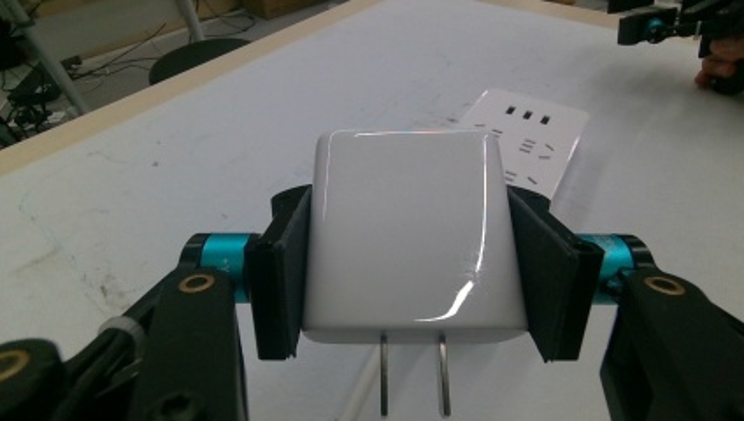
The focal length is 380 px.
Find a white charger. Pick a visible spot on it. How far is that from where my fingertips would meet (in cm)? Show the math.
Where the fingertips would meet: at (406, 231), depth: about 11.2 cm
White charger: at (414, 269), depth: about 9.1 cm
Forward = object depth - fingertip depth = 9.1 - 11.2 = -2.1 cm
Right of the fingertips: about 0.0 cm
Down from the fingertips: about 0.8 cm
Straight-line distance = sqrt(forward^2 + right^2 + down^2) = sqrt((-2.1)^2 + 0.0^2 + 0.8^2) = 2.2 cm
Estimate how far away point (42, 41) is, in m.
1.482
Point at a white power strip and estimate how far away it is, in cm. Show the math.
Position in the image: (536, 127)
Edge pixels: (462, 117), (571, 157)
Apparent size = sqrt((571 - 462)^2 + (157 - 117)^2) = 116 px
True size: about 8.7 cm
Distance from the camera = focal length * true size / apparent size = 380 * 8.7 / 116 = 28.5 cm
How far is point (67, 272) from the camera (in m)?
0.248
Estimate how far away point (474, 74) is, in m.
0.432
